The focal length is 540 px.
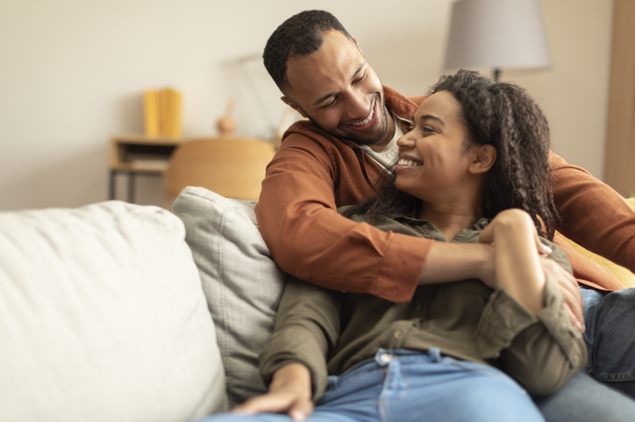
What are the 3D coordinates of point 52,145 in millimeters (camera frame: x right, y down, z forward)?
(-1907, -470, 3852)

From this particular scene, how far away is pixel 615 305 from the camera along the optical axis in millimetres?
1011

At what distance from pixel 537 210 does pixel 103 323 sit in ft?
2.66

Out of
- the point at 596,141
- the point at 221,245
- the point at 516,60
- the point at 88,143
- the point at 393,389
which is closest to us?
the point at 393,389

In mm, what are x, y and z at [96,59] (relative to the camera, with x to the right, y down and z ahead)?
(-1573, -1074, 3805)

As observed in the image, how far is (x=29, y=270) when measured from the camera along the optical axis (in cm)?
66

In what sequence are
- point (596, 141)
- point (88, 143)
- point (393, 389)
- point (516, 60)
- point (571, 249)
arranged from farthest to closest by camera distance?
1. point (88, 143)
2. point (596, 141)
3. point (516, 60)
4. point (571, 249)
5. point (393, 389)

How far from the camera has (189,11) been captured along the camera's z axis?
376 centimetres

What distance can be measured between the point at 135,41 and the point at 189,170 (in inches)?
56.8

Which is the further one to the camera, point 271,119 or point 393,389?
point 271,119

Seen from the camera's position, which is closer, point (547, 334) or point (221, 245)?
point (547, 334)

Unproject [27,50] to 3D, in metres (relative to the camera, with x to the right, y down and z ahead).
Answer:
(-2.05, -1.14, 3.79)

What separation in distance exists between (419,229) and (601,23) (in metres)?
2.87

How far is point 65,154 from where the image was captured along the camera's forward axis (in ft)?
12.7

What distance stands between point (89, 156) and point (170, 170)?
1228mm

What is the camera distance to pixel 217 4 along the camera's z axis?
376cm

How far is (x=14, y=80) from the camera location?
380 centimetres

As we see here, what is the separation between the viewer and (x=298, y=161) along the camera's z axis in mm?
1164

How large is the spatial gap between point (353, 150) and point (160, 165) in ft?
7.95

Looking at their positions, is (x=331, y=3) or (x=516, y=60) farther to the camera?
(x=331, y=3)

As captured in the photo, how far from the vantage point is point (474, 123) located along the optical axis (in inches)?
41.2

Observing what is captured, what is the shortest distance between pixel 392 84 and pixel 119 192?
209cm

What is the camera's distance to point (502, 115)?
1.04 meters
